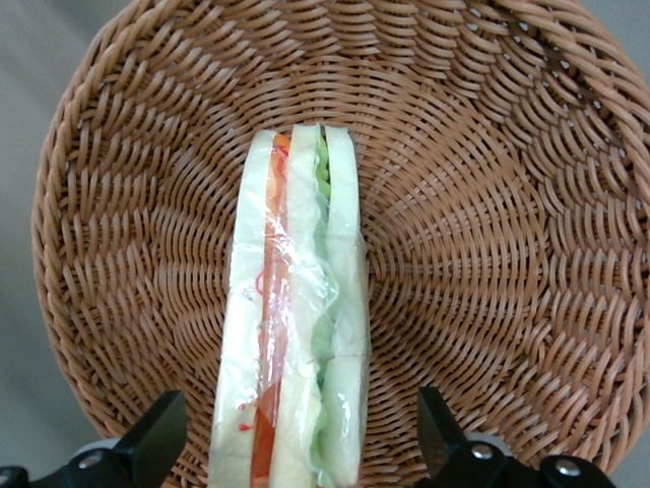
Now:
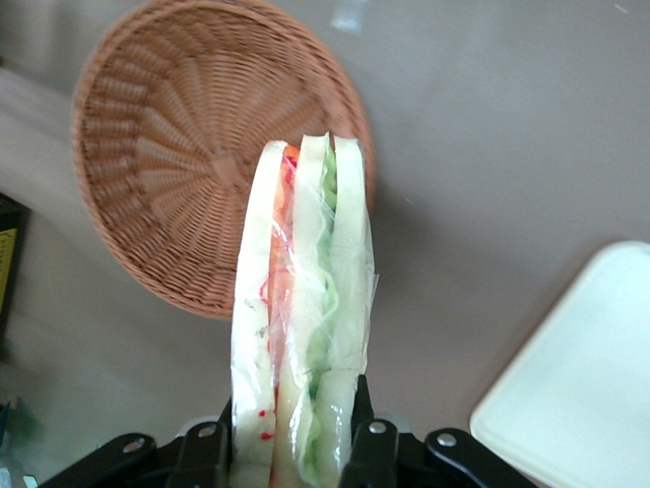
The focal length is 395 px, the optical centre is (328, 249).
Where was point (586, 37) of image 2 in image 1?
out of view
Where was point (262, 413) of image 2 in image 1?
moved
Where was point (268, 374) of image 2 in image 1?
moved
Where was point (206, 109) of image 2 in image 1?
hidden
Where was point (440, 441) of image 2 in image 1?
on the gripper
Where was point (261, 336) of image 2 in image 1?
moved
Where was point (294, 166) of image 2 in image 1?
moved
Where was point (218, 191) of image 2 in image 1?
hidden
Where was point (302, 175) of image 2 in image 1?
moved
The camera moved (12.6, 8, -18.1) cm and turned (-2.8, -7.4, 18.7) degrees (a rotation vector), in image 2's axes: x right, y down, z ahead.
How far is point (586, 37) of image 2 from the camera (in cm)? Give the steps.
Same point in image 1: out of view, so can't triangulate
Depth by eye ≈ 31.2 cm
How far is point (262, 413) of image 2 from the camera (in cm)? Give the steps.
Same point in image 1: it moved, so can't triangulate
Depth by eye ≈ 12.6 cm
